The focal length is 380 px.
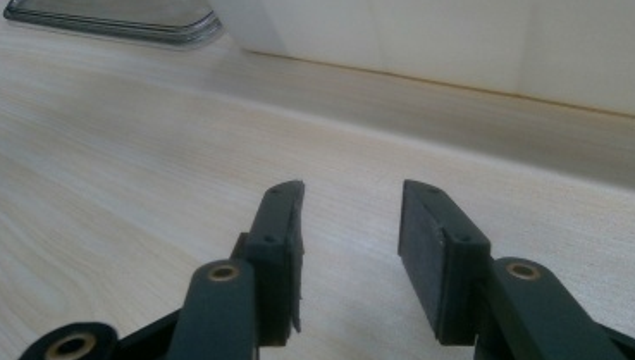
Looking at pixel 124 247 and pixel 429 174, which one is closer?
pixel 429 174

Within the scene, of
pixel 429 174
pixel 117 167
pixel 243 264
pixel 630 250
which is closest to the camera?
pixel 243 264

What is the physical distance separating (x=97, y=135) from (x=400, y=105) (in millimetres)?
187

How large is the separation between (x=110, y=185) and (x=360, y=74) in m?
0.150

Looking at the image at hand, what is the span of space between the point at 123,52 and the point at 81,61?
4.0cm

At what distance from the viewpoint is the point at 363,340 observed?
5.13 inches

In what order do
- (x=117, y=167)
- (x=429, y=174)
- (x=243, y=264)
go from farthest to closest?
(x=117, y=167)
(x=429, y=174)
(x=243, y=264)

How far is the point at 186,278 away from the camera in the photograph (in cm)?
16.4

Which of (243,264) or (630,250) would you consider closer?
(243,264)

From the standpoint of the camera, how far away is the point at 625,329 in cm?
11.0

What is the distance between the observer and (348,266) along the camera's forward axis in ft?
0.476

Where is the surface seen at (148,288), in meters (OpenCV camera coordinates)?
(-0.076, 0.049, 0.167)

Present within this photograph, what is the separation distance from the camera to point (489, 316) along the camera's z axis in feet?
0.220

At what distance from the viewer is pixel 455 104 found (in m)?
0.167

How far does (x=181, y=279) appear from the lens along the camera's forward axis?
164 mm

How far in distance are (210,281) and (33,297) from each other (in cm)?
17.7

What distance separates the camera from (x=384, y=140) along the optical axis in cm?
16.9

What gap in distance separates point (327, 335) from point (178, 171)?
11.7 cm

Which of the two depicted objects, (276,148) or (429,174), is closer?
(429,174)

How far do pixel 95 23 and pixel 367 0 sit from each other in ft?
0.849

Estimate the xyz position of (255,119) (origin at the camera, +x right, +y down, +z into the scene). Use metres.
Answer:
(-0.033, -0.032, 0.200)

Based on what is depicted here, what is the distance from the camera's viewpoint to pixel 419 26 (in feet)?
0.502

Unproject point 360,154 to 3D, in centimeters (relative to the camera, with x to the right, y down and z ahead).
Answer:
(1.9, -1.2, 16.9)
